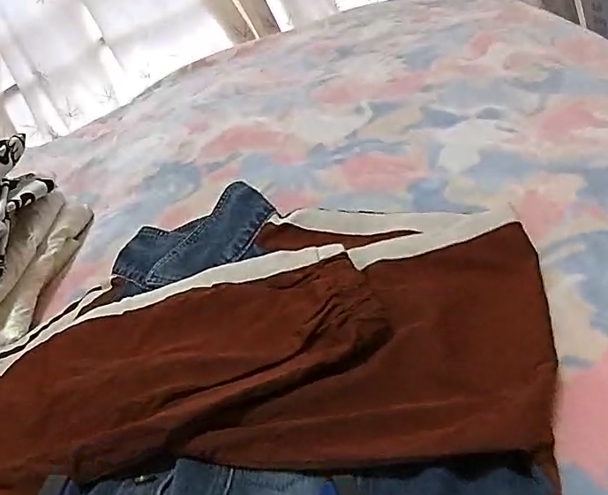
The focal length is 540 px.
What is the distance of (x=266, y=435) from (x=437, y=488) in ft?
0.37

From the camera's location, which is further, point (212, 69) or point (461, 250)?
point (212, 69)

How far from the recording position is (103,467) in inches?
12.98

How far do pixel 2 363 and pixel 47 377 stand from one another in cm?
13.6

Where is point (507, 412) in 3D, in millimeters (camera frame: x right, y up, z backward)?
(117, -85, -277)

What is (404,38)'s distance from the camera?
94.2 cm

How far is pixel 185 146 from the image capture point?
856 millimetres

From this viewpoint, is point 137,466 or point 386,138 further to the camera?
point 386,138

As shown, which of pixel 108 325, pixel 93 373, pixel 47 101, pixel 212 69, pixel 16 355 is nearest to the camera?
pixel 93 373

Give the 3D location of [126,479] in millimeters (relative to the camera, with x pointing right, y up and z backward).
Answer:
(-120, -159, -332)

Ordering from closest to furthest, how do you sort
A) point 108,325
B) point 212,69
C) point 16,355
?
point 108,325 < point 16,355 < point 212,69

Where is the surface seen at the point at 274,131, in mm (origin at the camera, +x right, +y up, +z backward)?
(-38, 170, -780)

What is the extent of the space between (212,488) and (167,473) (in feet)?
0.14

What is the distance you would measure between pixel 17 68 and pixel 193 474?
4.830ft

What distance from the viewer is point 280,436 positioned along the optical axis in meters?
0.32

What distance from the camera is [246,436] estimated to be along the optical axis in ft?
1.06

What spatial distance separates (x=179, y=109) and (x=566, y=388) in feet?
3.09

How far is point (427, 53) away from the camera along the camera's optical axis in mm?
837

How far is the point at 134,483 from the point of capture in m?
0.33

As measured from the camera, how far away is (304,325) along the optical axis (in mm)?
387

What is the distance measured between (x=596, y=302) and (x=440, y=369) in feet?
0.42

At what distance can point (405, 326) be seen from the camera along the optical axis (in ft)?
1.24

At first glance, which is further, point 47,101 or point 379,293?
point 47,101
